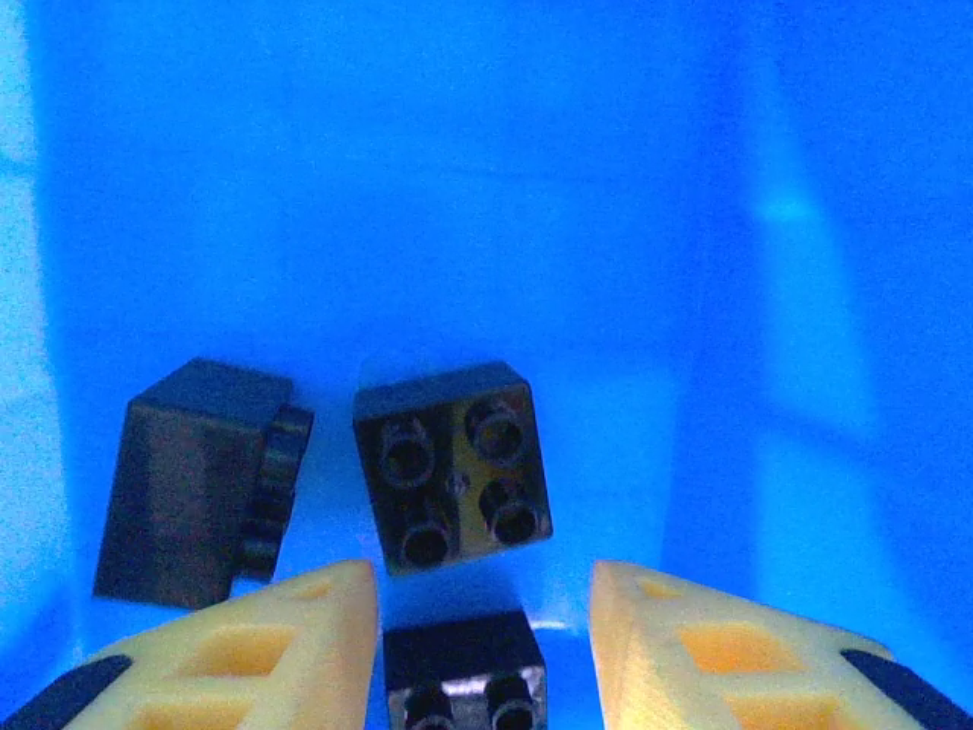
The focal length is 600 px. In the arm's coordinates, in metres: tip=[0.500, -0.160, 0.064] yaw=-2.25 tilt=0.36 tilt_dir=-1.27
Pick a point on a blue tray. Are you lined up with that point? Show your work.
Blue tray: pixel (730, 228)
Where the gripper would land: (460, 539)
Error right in the picture ≈ 0.056 m
Error up in the picture ≈ 0.058 m
Picture right, in the arm's axes = (cos(yaw), sin(yaw)) = (cos(-2.25), sin(-2.25)) = (-0.628, -0.778)
Picture up, in the arm's axes = (-sin(yaw), cos(yaw)) = (0.778, -0.628)
Move = error right × picture right + error up × picture up = 0.056 × (-0.628, -0.778) + 0.058 × (0.778, -0.628) = (0.010, -0.080) m
New position = tip + move = (0.500, -0.160) + (0.010, -0.080) = (0.510, -0.240) m
Length of the move = √(0.010² + (-0.080)²) = 0.081 m
Lined up (within 0.02 m)? 0.081 ≥ 0.02, so no
